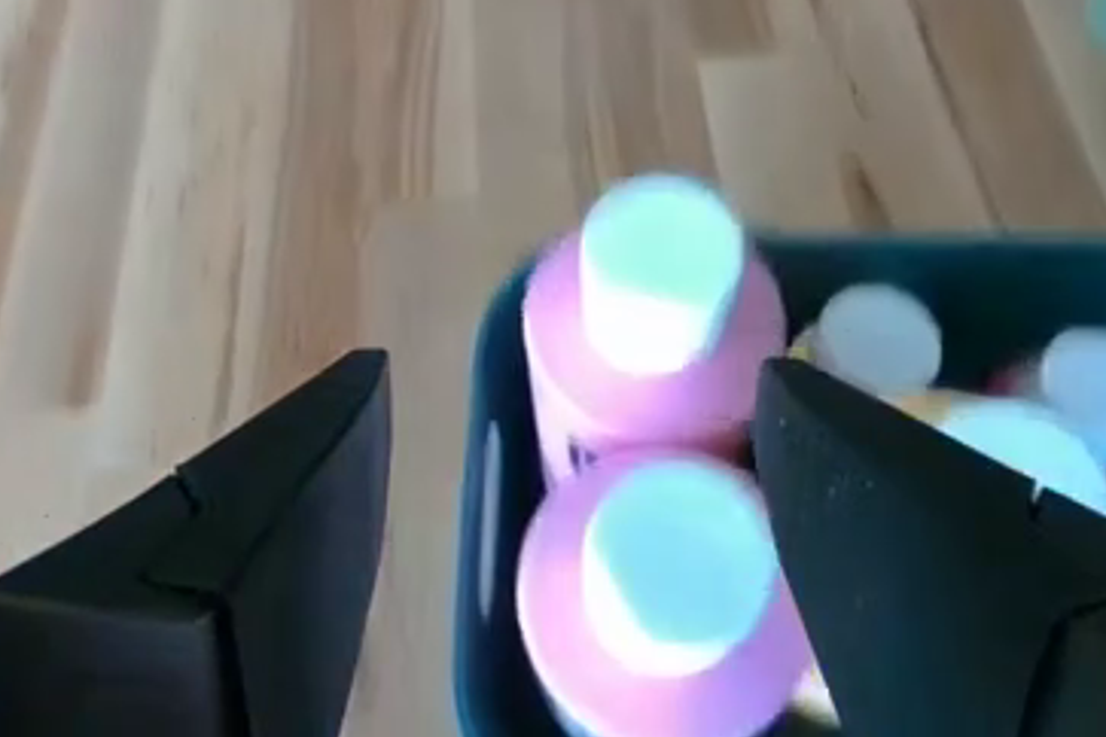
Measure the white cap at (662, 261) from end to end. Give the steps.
Real size ≈ 3.5 cm
Edges: (662, 175), (662, 373)
Apparent size = 373 - 175 = 198 px
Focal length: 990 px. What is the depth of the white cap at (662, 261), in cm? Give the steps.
Distance = focal length × real size / apparent size = 990 × 3.5 / 198 = 17.5 cm
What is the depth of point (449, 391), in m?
0.331
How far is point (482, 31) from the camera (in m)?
0.408
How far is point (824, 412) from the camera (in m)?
0.090
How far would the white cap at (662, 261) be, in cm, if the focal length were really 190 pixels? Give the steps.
Distance = focal length × real size / apparent size = 190 × 3.5 / 198 = 3.4 cm
